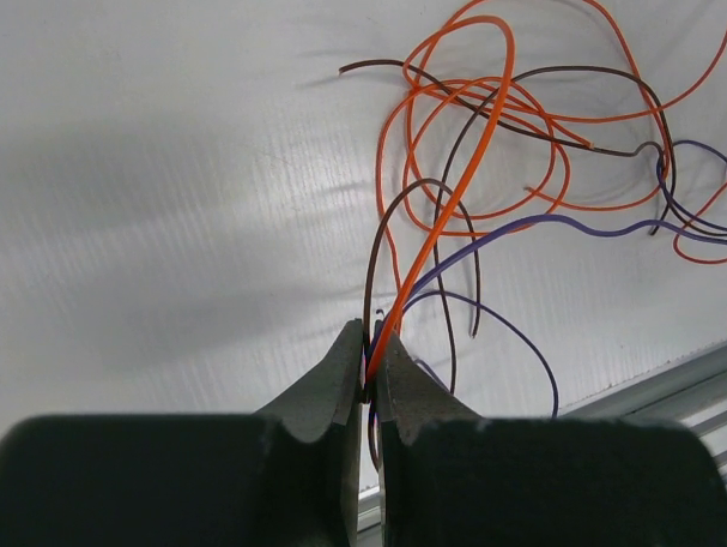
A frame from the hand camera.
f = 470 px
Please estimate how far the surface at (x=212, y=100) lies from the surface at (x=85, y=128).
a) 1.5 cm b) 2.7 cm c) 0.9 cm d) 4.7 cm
d

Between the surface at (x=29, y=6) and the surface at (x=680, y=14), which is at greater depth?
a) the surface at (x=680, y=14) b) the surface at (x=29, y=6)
a

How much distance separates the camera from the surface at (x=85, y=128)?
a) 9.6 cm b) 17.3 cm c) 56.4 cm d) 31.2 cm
b

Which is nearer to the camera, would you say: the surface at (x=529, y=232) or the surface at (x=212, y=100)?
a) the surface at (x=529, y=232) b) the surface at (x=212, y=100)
b

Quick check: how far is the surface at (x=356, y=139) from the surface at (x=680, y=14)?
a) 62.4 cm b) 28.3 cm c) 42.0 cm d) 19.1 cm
d

